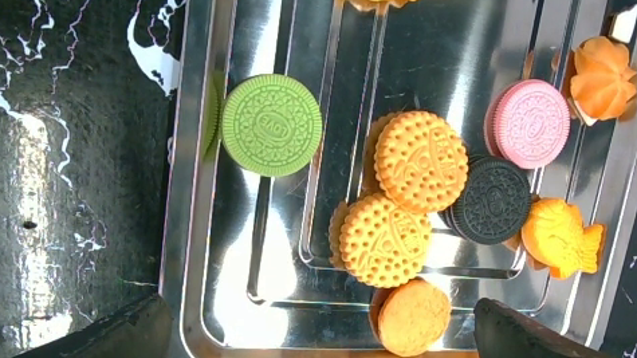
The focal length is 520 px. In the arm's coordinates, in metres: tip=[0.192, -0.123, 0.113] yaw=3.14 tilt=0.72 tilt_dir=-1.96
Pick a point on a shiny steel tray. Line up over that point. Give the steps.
Shiny steel tray: at (271, 321)
Spot straight below the gripper: (257, 236)
Error right in the picture: about 0.006 m
Error up in the picture: about -0.044 m
Picture right, in the arm's axes = (cos(yaw), sin(yaw)) = (cos(3.14), sin(3.14)) = (-1.000, 0.002)
Picture up, in the arm's axes = (-sin(yaw), cos(yaw)) = (-0.002, -1.000)
Move = error right * picture right + error up * picture up = 0.006 * (-1.000, 0.002) + (-0.044) * (-0.002, -1.000) = (-0.006, 0.044) m
New position = tip + move = (0.192, -0.123) + (-0.006, 0.044) = (0.186, -0.079) m
Length of the move = sqrt((-0.006)^2 + 0.044^2) = 0.044 m
Lined up before the move (within 0.02 m)? 0.044 >= 0.02, so no
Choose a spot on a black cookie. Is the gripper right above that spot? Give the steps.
Black cookie: at (488, 213)
Spot straight below the gripper: (257, 236)
Error right in the picture: about 0.115 m
Error up in the picture: about 0.008 m
Picture right, in the arm's axes = (cos(yaw), sin(yaw)) = (cos(3.14), sin(3.14)) = (-1.000, 0.002)
Picture up, in the arm's axes = (-sin(yaw), cos(yaw)) = (-0.002, -1.000)
Move = error right * picture right + error up * picture up = 0.115 * (-1.000, 0.002) + 0.008 * (-0.002, -1.000) = (-0.115, -0.008) m
New position = tip + move = (0.192, -0.123) + (-0.115, -0.008) = (0.077, -0.131) m
Length of the move = sqrt((-0.115)^2 + (-0.008)^2) = 0.115 m
Lined up (within 0.02 m)? 0.115 >= 0.02, so no
